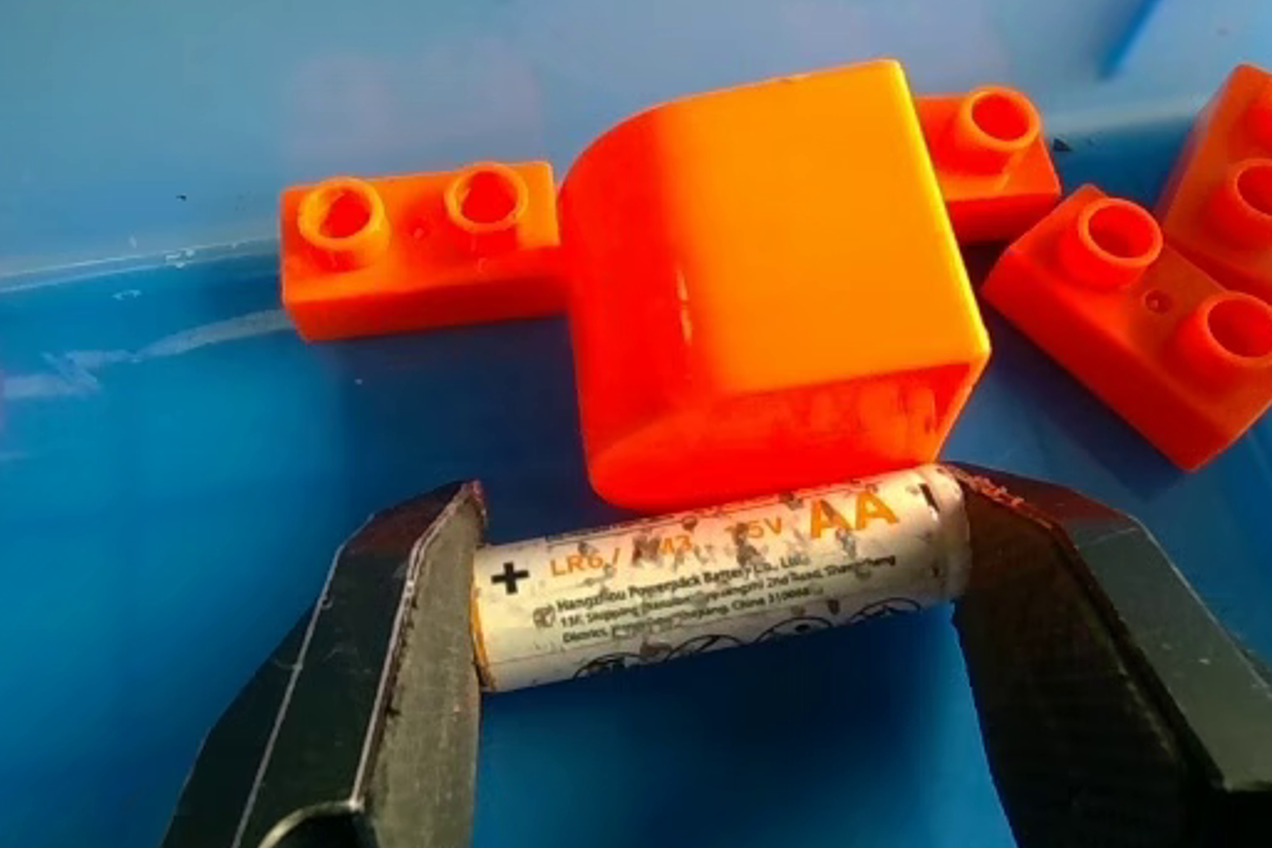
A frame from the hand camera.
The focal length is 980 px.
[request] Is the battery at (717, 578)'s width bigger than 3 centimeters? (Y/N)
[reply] N
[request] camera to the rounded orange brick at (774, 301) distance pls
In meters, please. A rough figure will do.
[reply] 0.08 meters
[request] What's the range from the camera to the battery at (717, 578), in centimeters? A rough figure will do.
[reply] 9 centimeters
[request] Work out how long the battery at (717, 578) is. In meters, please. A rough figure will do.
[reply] 0.05 meters
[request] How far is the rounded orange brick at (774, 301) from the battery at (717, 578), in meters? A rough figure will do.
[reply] 0.03 meters
